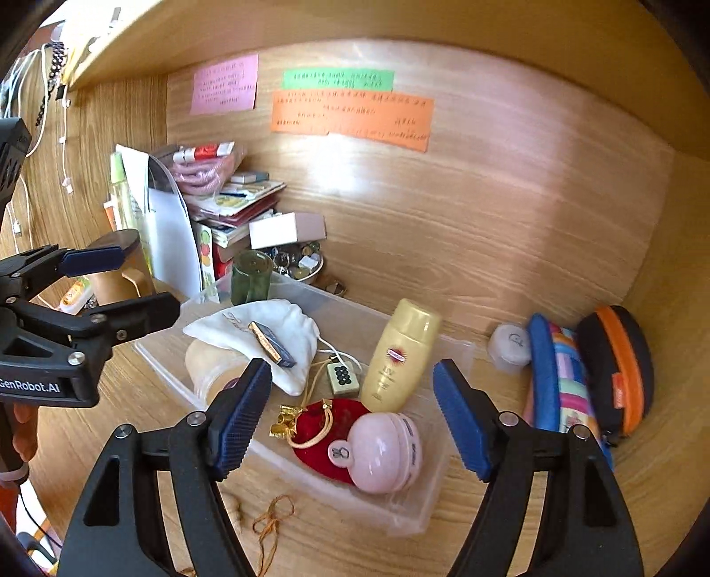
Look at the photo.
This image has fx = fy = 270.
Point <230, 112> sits 12 inches from the camera.
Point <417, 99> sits 9 inches from the camera.
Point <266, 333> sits 9 inches from the camera.
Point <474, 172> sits 10 inches from the camera.
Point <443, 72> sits 8 inches from the camera.
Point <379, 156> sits 11 inches from the camera.
